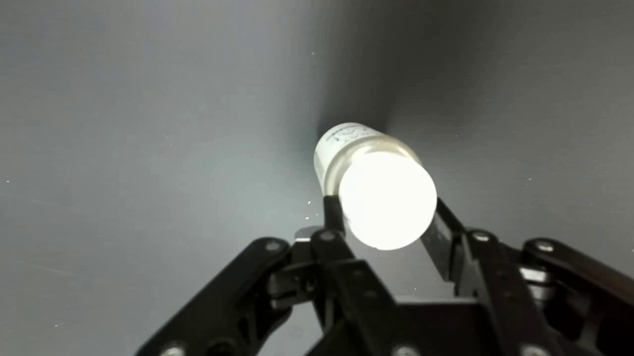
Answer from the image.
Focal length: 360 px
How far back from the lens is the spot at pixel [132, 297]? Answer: around 31.1 cm
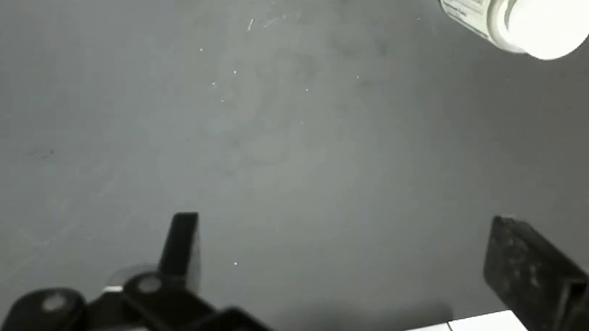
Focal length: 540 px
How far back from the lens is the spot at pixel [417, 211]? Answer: around 49.0 cm
